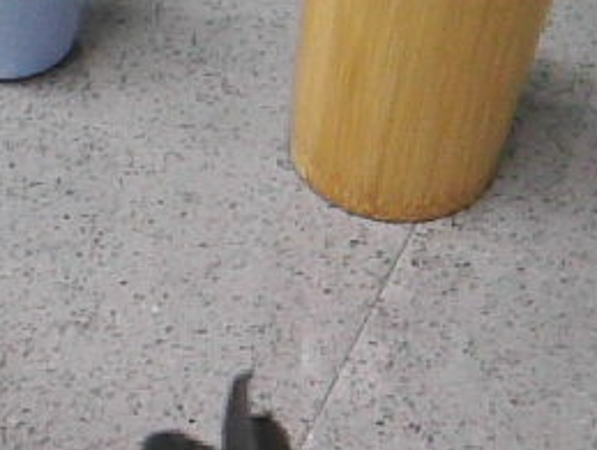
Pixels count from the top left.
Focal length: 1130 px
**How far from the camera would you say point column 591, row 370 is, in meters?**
Roughly 0.39 meters.

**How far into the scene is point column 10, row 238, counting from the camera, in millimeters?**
About 402 millimeters from the camera.

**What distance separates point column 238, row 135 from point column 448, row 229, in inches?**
Around 4 inches, point to point.

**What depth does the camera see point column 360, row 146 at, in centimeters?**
It's 39 centimeters away.

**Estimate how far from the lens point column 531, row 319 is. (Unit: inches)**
The camera is 16 inches from point column 531, row 319.

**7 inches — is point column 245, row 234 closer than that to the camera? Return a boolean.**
False

